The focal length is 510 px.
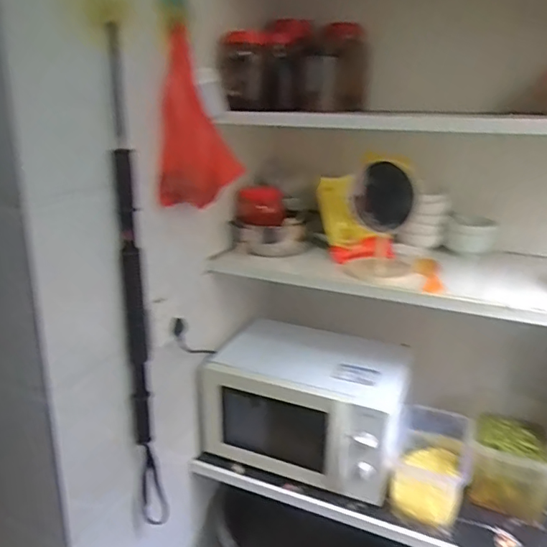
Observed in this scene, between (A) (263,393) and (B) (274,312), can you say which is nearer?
(A) (263,393)

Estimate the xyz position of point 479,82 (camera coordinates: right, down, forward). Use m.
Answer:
(0.436, -0.404, 1.077)

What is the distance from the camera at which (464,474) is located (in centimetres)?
104.1

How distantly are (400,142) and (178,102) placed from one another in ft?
2.295

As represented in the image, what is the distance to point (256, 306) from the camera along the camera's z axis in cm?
123.5

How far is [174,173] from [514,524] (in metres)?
0.949

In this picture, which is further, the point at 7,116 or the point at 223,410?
the point at 223,410

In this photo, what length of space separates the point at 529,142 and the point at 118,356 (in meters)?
1.017

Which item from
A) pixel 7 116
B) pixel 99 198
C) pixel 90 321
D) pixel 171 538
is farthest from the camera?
pixel 171 538

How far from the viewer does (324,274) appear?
41.03 inches

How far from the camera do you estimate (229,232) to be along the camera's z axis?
3.562 feet

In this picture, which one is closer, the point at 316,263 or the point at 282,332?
the point at 316,263

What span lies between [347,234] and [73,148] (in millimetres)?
632

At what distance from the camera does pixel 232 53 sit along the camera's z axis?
2.780ft

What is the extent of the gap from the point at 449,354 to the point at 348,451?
0.405 m

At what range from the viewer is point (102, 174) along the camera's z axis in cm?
68.0

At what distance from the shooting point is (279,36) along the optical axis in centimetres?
84.6

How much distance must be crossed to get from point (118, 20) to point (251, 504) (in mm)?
1236

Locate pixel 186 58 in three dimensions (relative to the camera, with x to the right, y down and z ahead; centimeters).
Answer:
(-12.7, -31.2, 73.7)

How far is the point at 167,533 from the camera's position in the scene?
45.70 inches

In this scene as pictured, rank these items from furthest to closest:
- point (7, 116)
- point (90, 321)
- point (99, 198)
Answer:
point (90, 321) → point (99, 198) → point (7, 116)

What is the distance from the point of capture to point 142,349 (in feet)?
2.899

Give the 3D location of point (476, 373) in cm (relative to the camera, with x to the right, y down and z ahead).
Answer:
(50.2, 24.8, 125.7)
